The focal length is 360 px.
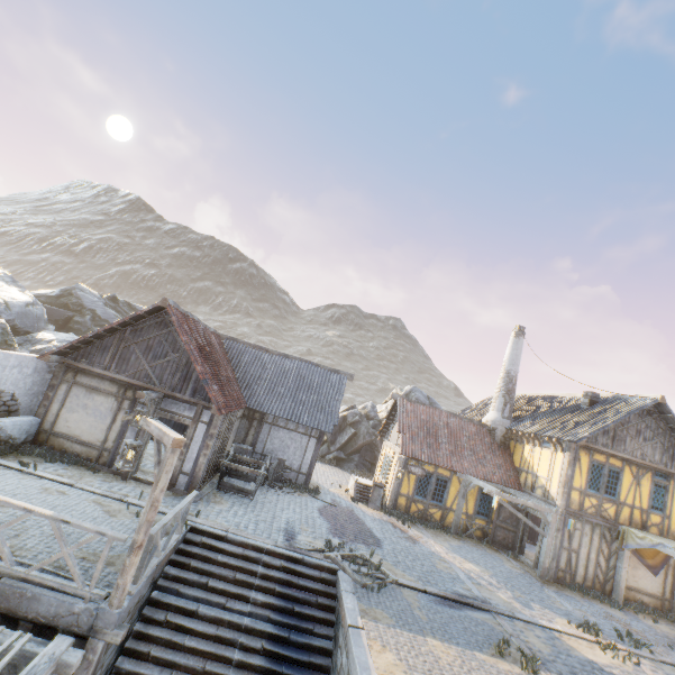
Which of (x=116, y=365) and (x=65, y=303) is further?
(x=65, y=303)

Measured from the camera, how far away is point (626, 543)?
1528cm

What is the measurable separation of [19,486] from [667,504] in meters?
24.3

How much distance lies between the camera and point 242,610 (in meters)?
8.80

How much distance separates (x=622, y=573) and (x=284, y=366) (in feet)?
57.2

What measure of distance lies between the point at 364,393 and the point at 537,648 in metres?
69.7

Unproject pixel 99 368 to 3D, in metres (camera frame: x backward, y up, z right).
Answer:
(-12.09, -1.10, -8.06)

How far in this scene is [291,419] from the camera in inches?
673

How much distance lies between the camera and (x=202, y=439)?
12357 millimetres

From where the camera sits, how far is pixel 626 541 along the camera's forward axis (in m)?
15.3

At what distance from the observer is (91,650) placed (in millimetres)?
6018

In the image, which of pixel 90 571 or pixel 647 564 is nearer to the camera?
pixel 90 571

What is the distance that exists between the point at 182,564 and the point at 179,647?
1734mm

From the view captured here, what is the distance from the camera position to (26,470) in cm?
1012

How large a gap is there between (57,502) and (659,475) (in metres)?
23.0

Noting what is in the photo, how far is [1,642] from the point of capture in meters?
5.26

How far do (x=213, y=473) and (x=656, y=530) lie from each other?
19.4 meters

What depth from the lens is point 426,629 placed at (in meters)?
8.78

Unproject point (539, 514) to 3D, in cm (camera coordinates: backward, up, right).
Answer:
(-1689, -828, 938)

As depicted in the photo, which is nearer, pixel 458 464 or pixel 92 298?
pixel 458 464

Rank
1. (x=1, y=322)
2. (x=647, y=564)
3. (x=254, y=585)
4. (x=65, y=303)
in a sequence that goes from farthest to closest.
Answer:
(x=65, y=303)
(x=647, y=564)
(x=1, y=322)
(x=254, y=585)

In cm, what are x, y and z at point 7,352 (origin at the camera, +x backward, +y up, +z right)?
(-1076, -47, -999)

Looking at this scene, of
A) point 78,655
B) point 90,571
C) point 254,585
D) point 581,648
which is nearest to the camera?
point 78,655
